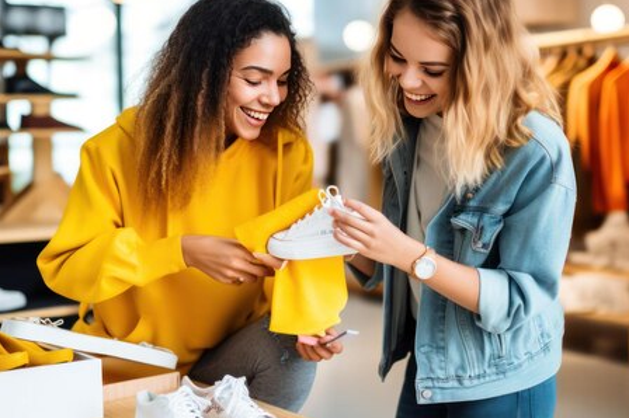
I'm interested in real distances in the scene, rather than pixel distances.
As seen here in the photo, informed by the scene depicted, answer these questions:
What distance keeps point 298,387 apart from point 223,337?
0.23m

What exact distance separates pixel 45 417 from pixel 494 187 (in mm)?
1007

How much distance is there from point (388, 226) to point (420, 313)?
290 mm

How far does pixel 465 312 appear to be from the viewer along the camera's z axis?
2.01 metres

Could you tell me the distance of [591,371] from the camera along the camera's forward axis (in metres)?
5.15

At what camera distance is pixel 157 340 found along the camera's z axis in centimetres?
242

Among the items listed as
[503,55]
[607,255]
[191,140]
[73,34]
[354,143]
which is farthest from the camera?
[73,34]

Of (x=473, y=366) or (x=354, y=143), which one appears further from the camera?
(x=354, y=143)

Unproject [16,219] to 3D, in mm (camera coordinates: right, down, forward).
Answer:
(-1446, 51, 4691)

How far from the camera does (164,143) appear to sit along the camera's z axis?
2263mm

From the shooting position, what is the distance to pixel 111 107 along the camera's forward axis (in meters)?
11.5

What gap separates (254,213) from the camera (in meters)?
2.45

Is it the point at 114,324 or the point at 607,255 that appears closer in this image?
the point at 114,324

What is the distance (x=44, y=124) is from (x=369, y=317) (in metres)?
3.01

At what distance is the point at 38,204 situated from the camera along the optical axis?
4750mm

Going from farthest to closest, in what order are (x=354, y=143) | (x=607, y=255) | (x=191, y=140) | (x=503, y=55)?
1. (x=354, y=143)
2. (x=607, y=255)
3. (x=191, y=140)
4. (x=503, y=55)

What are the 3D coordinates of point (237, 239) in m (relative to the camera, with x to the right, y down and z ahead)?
(-0.17, 0.07, 2.10)

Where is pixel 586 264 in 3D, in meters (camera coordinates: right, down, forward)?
(1.59, 0.32, 5.58)

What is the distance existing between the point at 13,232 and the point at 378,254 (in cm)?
287

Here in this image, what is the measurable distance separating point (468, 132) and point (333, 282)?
47cm

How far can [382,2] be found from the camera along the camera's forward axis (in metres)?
2.12

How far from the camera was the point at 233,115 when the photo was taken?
230cm

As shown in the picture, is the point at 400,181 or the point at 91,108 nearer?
the point at 400,181
